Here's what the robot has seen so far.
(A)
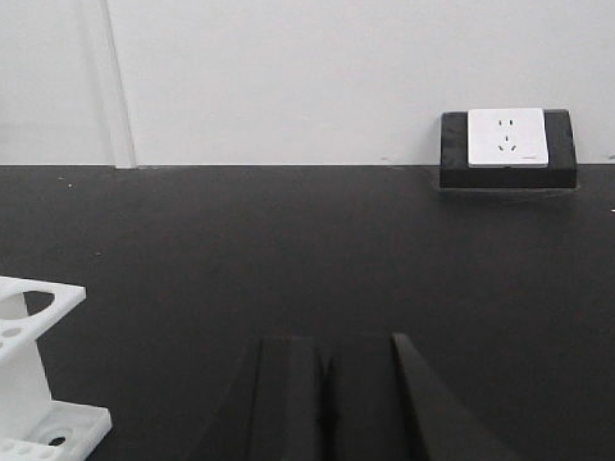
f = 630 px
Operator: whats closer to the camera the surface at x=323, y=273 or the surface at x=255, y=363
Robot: the surface at x=255, y=363
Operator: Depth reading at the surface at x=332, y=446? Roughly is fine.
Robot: ~86 mm
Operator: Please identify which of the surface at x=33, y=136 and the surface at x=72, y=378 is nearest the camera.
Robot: the surface at x=72, y=378
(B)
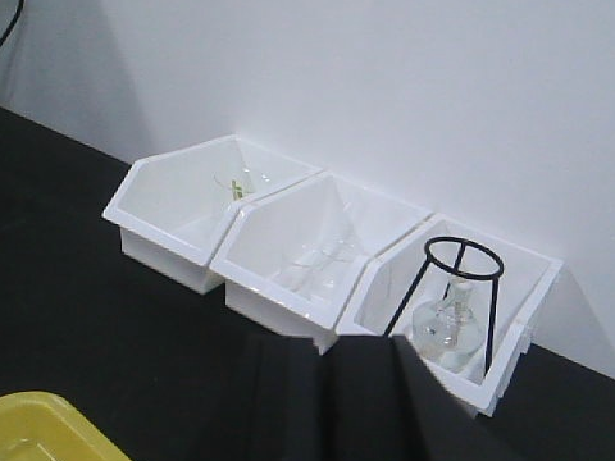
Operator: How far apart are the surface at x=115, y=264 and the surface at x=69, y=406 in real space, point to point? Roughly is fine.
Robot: ~275 mm
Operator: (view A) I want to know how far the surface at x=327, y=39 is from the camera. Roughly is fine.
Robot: ~781 mm
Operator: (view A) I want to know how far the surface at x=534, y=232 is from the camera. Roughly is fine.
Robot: ~607 mm
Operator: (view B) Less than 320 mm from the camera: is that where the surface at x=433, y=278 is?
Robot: nope
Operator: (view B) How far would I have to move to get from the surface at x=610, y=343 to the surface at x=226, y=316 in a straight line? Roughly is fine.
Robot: ~436 mm
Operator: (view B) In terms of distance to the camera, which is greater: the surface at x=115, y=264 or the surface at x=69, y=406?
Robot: the surface at x=115, y=264
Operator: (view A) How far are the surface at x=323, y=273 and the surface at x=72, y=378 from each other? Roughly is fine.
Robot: ~222 mm
